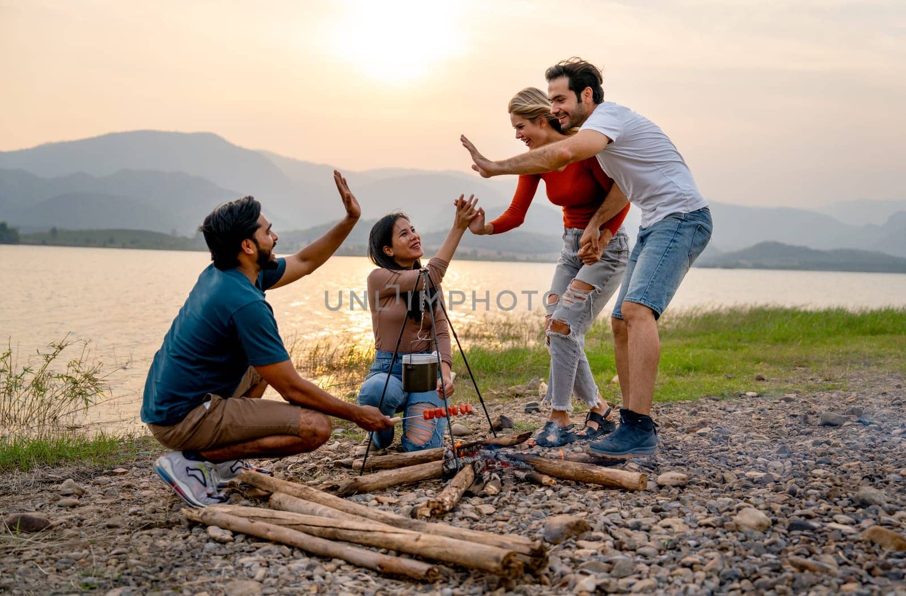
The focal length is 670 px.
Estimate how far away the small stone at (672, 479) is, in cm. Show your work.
Edges: (656, 478), (689, 479)
Physical span ≈ 21.0 cm
Span in the image = √((689 - 656)² + (479 - 478)²) = 33 px
Distance = focal length × physical span / span in the image = 670 × 21.0 / 33 = 426.4 cm
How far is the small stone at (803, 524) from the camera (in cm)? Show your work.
Edges: (787, 526), (820, 527)
Physical span ≈ 17.3 cm
Span in the image = √((820 - 787)² + (527 - 526)²) = 33 px
Distance = focal length × physical span / span in the image = 670 × 17.3 / 33 = 351.2 cm
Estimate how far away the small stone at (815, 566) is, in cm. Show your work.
Edges: (787, 560), (837, 570)
Physical span ≈ 22.9 cm
Span in the image = √((837 - 787)² + (570 - 560)²) = 51 px
Distance = focal length × physical span / span in the image = 670 × 22.9 / 51 = 300.8 cm
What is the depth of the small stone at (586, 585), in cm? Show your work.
Edges: (593, 575), (578, 595)
Physical span ≈ 11.6 cm
Span in the image = √((593 - 578)² + (595 - 575)²) = 25 px
Distance = focal length × physical span / span in the image = 670 × 11.6 / 25 = 310.9 cm
